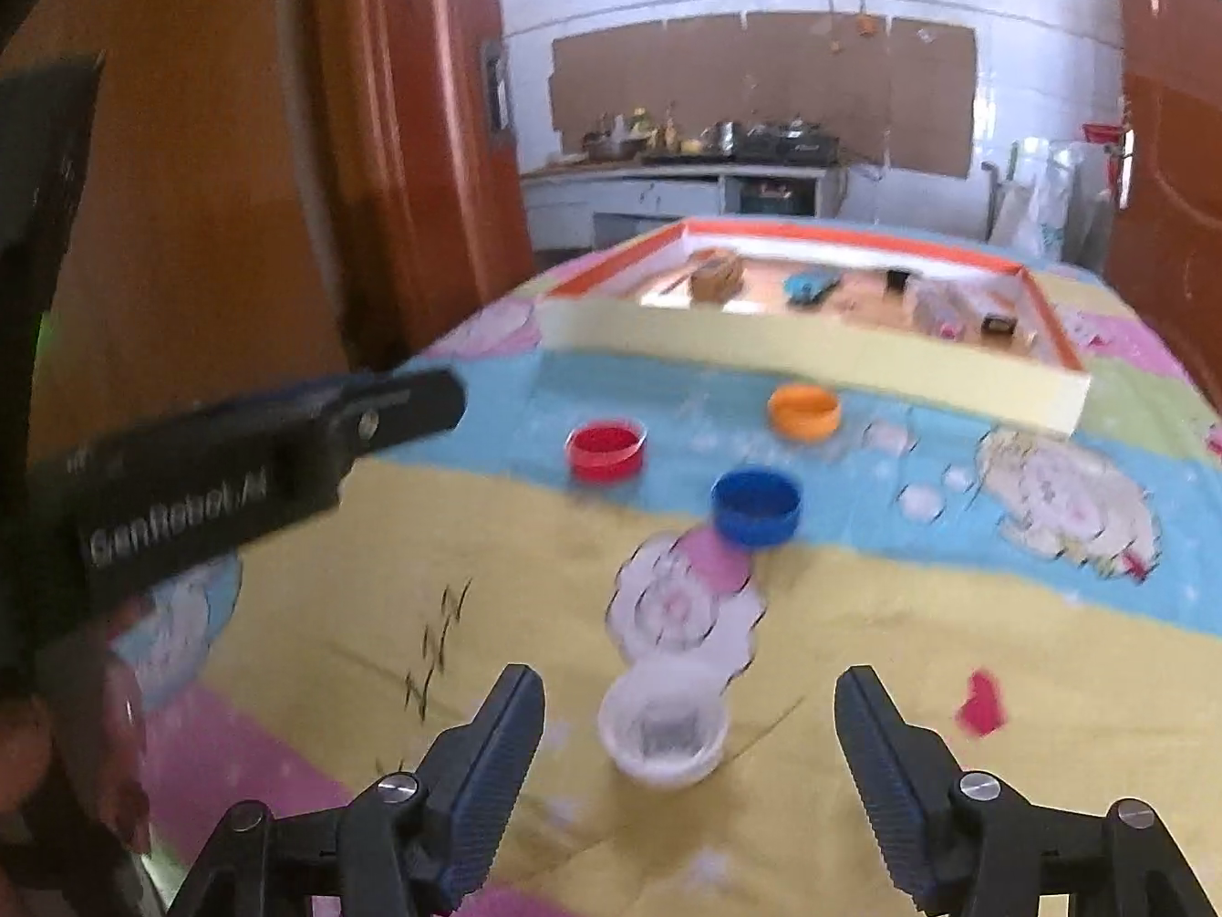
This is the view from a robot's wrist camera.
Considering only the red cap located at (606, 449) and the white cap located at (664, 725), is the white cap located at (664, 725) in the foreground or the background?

the foreground

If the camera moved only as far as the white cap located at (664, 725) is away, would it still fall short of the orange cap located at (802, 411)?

yes

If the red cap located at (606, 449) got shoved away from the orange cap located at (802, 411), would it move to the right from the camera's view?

no

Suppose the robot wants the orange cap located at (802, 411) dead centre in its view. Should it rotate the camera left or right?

right

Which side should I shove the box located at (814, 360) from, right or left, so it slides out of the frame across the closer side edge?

left

